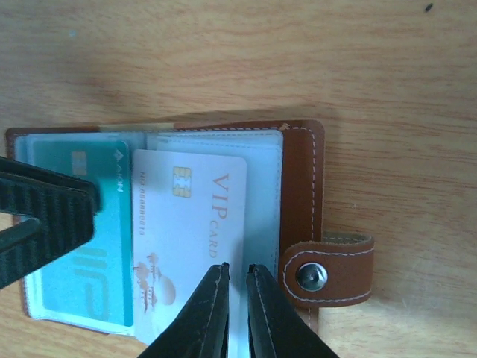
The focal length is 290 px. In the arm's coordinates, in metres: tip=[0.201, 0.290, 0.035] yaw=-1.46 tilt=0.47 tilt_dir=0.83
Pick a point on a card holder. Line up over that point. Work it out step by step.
Card holder: at (325, 268)
Going straight down, the gripper lands at: (244, 272)
Offset right in the image ≈ 0.027 m
Offset up in the image ≈ 0.006 m
Image right, in the arm's axes = (cos(yaw), sin(yaw)) = (cos(-1.46), sin(-1.46)) = (0.111, -0.994)
Image up, in the arm's axes = (-sin(yaw), cos(yaw)) = (0.994, 0.111)
Move = offset right × image right + offset up × image up = 0.027 × (0.111, -0.994) + 0.006 × (0.994, 0.111) = (0.009, -0.026) m
Target = tip + move = (0.201, 0.290) + (0.009, -0.026) = (0.210, 0.264) m
Distance to move = √(0.009² + (-0.026)²) = 0.028 m
Already lined up (within 0.02 m)? 0.028 ≥ 0.02, so no
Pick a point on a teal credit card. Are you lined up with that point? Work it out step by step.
Teal credit card: at (83, 290)
Going straight down, the gripper lands at: (244, 272)
Offset right in the image ≈ -0.083 m
Offset up in the image ≈ -0.025 m
Image right, in the arm's axes = (cos(yaw), sin(yaw)) = (cos(-1.46), sin(-1.46)) = (0.111, -0.994)
Image up, in the arm's axes = (-sin(yaw), cos(yaw)) = (0.994, 0.111)
Move = offset right × image right + offset up × image up = -0.083 × (0.111, -0.994) + (-0.025) × (0.994, 0.111) = (-0.034, 0.080) m
Target = tip + move = (0.201, 0.290) + (-0.034, 0.080) = (0.167, 0.370) m
Distance to move = √((-0.034)² + 0.080²) = 0.087 m
Lined up (within 0.02 m)? 0.087 ≥ 0.02, so no
